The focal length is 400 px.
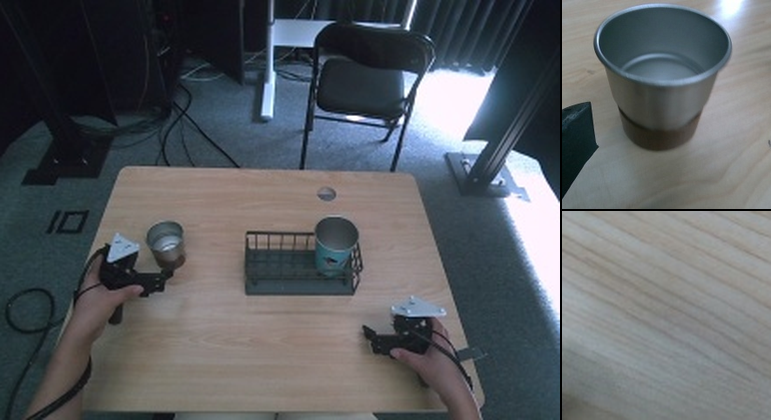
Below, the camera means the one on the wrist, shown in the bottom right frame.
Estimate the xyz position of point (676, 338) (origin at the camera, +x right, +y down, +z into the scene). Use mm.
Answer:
(3, 6, 110)

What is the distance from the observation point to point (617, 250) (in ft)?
0.416

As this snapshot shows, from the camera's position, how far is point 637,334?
0.366 ft

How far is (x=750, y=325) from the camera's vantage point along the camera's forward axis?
0.366ft

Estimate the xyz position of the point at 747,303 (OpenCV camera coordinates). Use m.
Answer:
(0.024, -0.003, 0.115)

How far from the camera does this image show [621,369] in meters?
0.106

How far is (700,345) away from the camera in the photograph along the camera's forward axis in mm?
109

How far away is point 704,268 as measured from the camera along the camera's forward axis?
0.122 m

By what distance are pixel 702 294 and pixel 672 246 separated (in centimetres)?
2.0

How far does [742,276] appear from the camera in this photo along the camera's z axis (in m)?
0.120

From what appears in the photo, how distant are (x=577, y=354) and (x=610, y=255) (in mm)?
34

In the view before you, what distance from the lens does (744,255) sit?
12.4cm

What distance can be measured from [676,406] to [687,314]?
0.089 feet

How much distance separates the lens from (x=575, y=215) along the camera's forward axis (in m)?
0.135

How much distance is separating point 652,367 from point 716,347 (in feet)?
0.060

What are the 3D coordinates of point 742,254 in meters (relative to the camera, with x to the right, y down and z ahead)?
(0.024, -0.019, 0.125)

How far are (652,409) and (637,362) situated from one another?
1.4 centimetres
